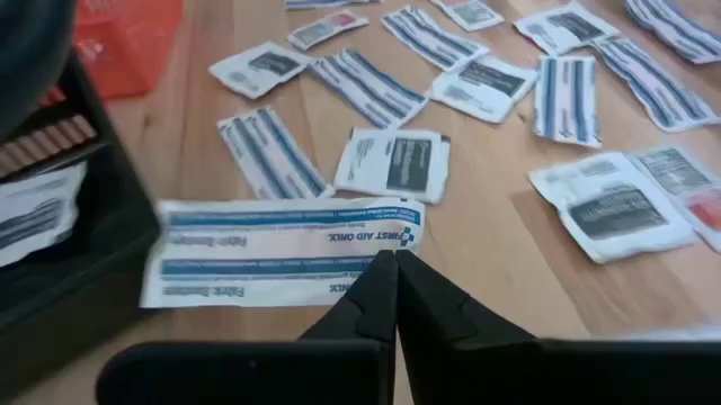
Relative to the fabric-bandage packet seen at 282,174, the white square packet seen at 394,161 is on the right in the image.
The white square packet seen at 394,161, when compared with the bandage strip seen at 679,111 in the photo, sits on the left.
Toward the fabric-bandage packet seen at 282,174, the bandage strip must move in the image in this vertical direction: down.
